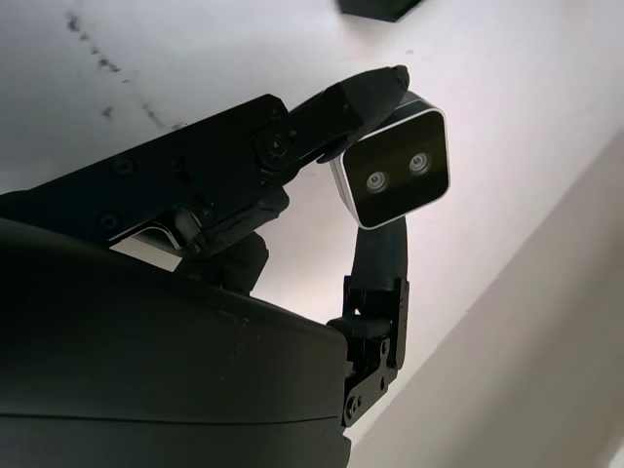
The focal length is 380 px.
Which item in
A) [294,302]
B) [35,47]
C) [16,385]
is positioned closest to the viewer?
[16,385]

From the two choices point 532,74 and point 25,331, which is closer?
point 25,331

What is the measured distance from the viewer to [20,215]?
0.060 meters

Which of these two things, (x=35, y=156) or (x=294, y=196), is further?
(x=294, y=196)

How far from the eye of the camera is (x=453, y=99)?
0.286m

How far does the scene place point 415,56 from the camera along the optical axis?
0.795 ft

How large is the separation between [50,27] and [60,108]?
0.027 m

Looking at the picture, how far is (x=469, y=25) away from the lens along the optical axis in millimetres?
260

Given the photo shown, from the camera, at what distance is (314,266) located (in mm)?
288

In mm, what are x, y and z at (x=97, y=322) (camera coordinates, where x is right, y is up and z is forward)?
(-30, -12, 51)

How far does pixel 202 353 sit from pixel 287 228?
19.0 cm

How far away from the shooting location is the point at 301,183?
0.239m

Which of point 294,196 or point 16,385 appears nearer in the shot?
point 16,385

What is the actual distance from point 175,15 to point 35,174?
3.28 inches

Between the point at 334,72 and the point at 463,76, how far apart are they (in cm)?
12.3

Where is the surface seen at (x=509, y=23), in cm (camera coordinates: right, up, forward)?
(14.2, 15.9, 28.6)

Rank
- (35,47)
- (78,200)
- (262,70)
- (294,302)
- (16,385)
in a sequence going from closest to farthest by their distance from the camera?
(16,385), (78,200), (35,47), (262,70), (294,302)

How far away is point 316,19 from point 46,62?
119mm

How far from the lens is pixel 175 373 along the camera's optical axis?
59mm

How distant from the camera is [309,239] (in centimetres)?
26.9

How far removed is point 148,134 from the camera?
0.167m

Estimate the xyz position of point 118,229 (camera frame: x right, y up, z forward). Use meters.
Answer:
(-0.036, 0.001, 0.068)

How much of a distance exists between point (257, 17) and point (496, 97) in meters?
0.231
